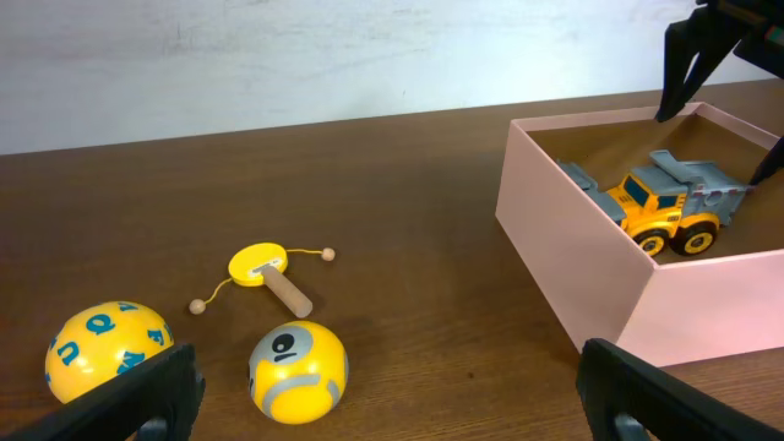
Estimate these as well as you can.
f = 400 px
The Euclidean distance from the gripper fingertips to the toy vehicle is 318 millimetres.
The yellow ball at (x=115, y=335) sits 205 millimetres from the gripper's fingertips.
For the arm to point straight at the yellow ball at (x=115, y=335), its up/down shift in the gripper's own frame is 84 millimetres down.
